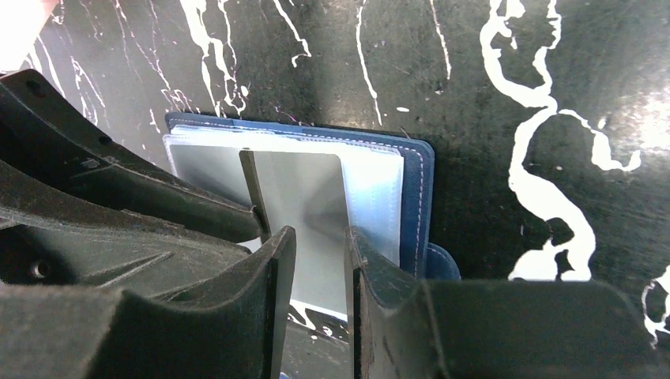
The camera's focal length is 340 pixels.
[INFO] depth reading for the point at column 84, row 231: 0.122 meters
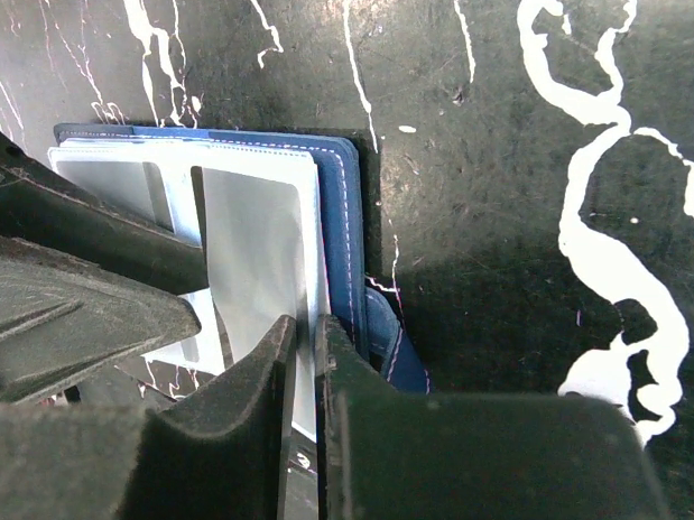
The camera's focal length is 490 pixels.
[INFO] depth reading for the point at column 39, row 380: 0.150 meters
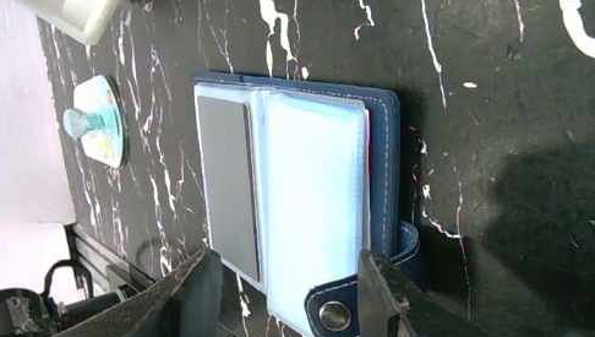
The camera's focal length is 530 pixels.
[INFO] depth reading for the point at column 16, row 92: 0.711 meters
